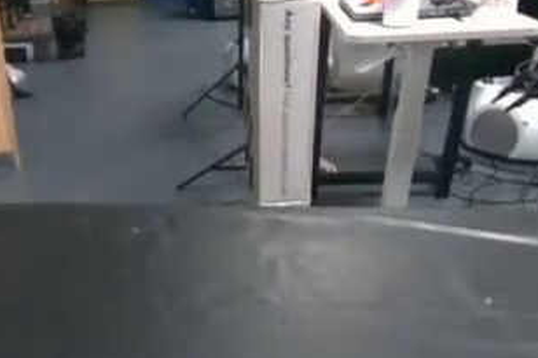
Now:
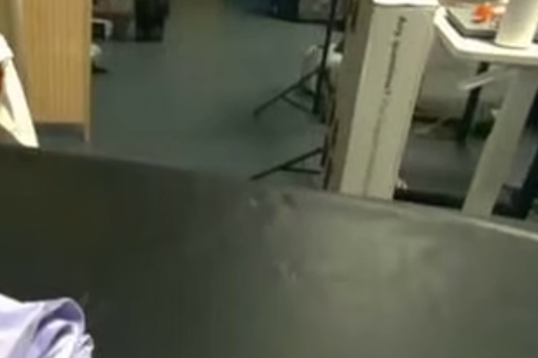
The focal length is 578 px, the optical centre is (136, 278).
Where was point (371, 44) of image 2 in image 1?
[263, 41]
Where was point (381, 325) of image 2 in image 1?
[262, 353]
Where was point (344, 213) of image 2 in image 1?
[229, 229]
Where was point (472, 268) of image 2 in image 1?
[357, 270]
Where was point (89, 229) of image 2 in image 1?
out of view
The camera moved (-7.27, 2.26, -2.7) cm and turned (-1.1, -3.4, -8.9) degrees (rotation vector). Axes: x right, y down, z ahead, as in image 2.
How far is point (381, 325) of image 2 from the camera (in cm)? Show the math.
In image 1: (262, 353)
Lens distortion: small
Without the rotation = (262, 353) rotated by (1.1, 3.4, 8.9) degrees = (285, 364)
Parallax in x = 285 - 381 = -96 px
Pixels from centre = 285 - 136 = 149 px
Depth = (focal length · move right - pixels from centre · move ahead) / parallax = (578 · (-7.27) - 149 · (-2.7)) / (-96) = (-4202.06 - (-402.3)) / (-96) = -3799.76 / (-96) = 39.6 cm
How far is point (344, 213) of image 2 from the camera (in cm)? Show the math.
In image 1: (229, 229)
Lens distortion: small
Without the rotation = (229, 229) rotated by (1.1, 3.4, 8.9) degrees = (272, 235)
Parallax in x = 272 - 344 = -72 px
Pixels from centre = 272 - 136 = 136 px
Depth = (focal length · move right - pixels from centre · move ahead) / parallax = (578 · (-7.27) - 136 · (-2.7)) / (-72) = (-4202.06 - (-367.2)) / (-72) = -3834.86 / (-72) = 53.3 cm
